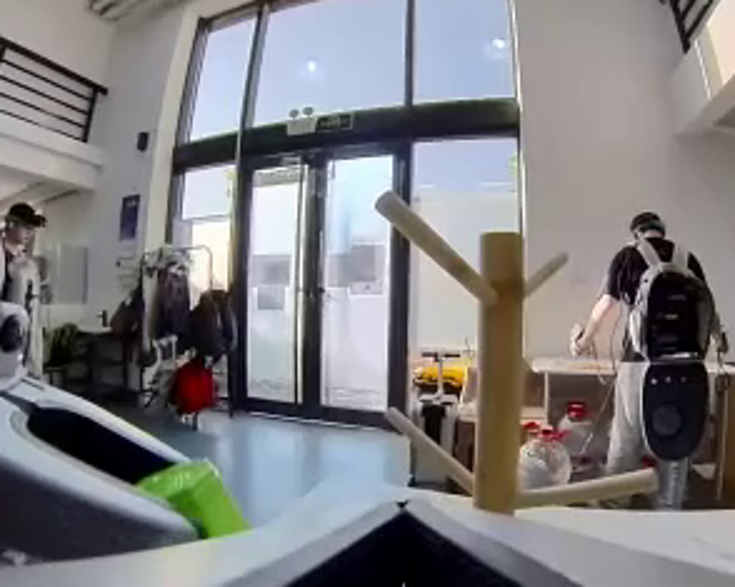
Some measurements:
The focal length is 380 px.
> Tell me the distance from the viewpoint to the spot at [108, 143].
Around 3.8 m.
> How far is the spot at [96, 63] located from the spot at [418, 121]?
Around 4.1 m.
> What is the depth value of the spot at [398, 261]?
Around 3.0 m.
> From this vantage point, how far off is the spot at [96, 63]?
Around 3.8 m.
> Which one's further back, the spot at [571, 46] or the spot at [158, 390]?
The spot at [158, 390].
> Work out how far the spot at [366, 413] is from the camera's viewpoint.
Around 3.1 m.
> Measure the spot at [398, 261] to the spot at [366, 413], straight line.
Around 1.3 m.
